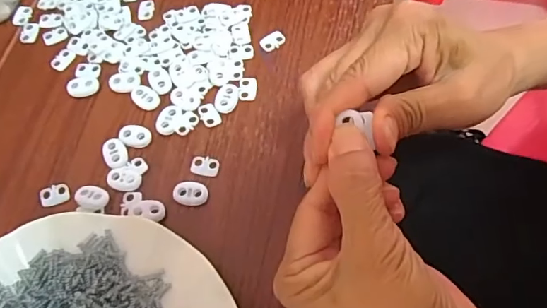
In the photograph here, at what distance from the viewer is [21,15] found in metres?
0.380

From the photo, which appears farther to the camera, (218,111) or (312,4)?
(312,4)

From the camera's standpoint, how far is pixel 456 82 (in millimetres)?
227

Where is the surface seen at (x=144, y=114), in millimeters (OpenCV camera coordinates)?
(-92, -28, 335)

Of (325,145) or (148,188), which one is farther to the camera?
(148,188)

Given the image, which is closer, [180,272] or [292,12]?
[180,272]

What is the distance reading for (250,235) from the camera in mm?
295

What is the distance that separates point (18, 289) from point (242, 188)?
0.144 m

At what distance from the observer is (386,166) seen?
0.723 ft

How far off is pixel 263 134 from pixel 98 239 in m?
0.126

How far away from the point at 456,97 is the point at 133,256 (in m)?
0.200

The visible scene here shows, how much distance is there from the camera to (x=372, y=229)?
0.623 feet

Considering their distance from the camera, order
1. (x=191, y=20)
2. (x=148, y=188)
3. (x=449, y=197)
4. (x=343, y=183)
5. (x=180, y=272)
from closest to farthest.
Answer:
(x=343, y=183)
(x=180, y=272)
(x=148, y=188)
(x=191, y=20)
(x=449, y=197)

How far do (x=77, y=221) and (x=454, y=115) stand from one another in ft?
0.728

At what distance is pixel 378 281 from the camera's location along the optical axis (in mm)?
183

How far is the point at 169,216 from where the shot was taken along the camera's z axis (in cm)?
30.3

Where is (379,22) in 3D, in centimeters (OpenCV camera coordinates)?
(5.4, -6.7, 23.9)

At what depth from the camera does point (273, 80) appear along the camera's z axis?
1.130 feet

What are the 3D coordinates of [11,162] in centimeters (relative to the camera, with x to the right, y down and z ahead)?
(-18.5, 0.6, 33.0)

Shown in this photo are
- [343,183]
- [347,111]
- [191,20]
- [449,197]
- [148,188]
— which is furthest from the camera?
[449,197]

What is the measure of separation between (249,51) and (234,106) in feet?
0.162

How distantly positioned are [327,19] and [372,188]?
0.210 metres

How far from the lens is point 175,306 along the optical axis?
0.882ft
